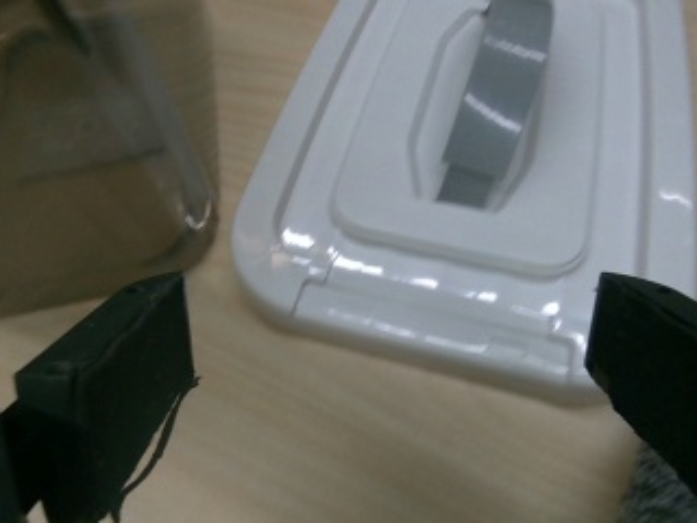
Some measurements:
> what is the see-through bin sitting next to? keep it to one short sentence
it's next to the white plastic lid.
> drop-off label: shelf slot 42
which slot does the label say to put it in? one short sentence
it goes in shelf slot 42.
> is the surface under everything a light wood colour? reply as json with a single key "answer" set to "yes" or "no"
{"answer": "yes"}
> What margin of depth does the point at (x=323, y=120) have over the white lid at pixel (x=475, y=208)? Use inches.
1.2 in.
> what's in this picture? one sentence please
a slightly blurry view of a glossy white plastic lid with a grey handle and a see-through brownish bin on a light wood-look surface, with two dark gripper fingers at the sides.
